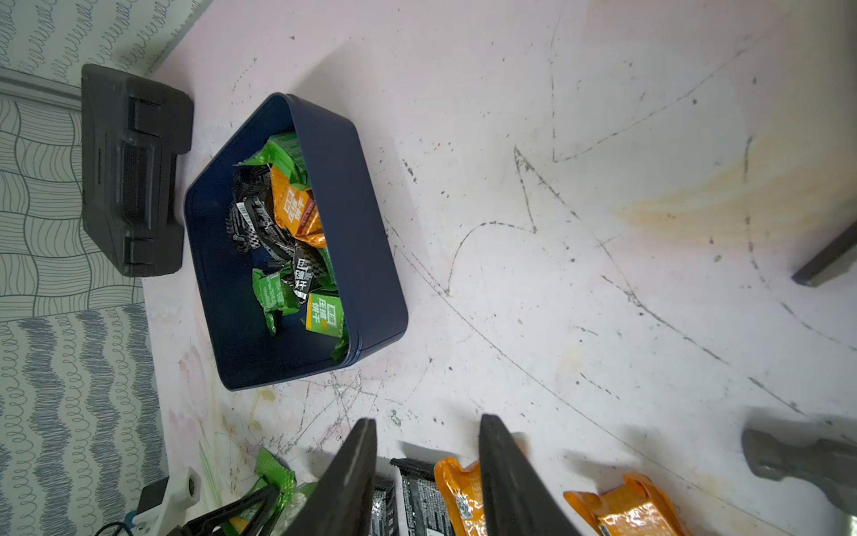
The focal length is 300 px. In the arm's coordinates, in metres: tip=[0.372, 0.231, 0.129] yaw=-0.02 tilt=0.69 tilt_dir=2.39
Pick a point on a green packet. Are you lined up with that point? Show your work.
Green packet: pixel (281, 151)
Spot straight below the gripper: (518, 345)
Error right in the picture ≈ -0.154 m
Error up in the picture ≈ 0.122 m
Picture right, in the arm's axes = (cos(yaw), sin(yaw)) = (cos(-0.02), sin(-0.02)) = (1.000, -0.020)
Picture up, in the arm's axes = (-sin(yaw), cos(yaw)) = (0.020, 1.000)
Move = error right × picture right + error up × picture up = -0.154 × (1.000, -0.020) + 0.122 × (0.020, 1.000) = (-0.152, 0.125) m
Target = tip + move = (0.372, 0.231) + (-0.152, 0.125) = (0.220, 0.356) m
Distance to move = √((-0.152)² + 0.125²) = 0.197 m
Lined up (within 0.02 m)? 0.197 ≥ 0.02, so no
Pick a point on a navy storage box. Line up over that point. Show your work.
Navy storage box: pixel (257, 360)
Spot straight below the gripper: (518, 345)
Error right in the picture ≈ -0.254 m
Error up in the picture ≈ -0.048 m
Picture right, in the arm's axes = (cos(yaw), sin(yaw)) = (cos(-0.02), sin(-0.02)) = (1.000, -0.020)
Picture up, in the arm's axes = (-sin(yaw), cos(yaw)) = (0.020, 1.000)
Move = error right × picture right + error up × picture up = -0.254 × (1.000, -0.020) + (-0.048) × (0.020, 1.000) = (-0.255, -0.043) m
Target = tip + move = (0.372, 0.231) + (-0.255, -0.043) = (0.117, 0.188) m
Distance to move = √((-0.255)² + (-0.043)²) = 0.259 m
Lined up before moving (within 0.02 m)? 0.259 ≥ 0.02, so no
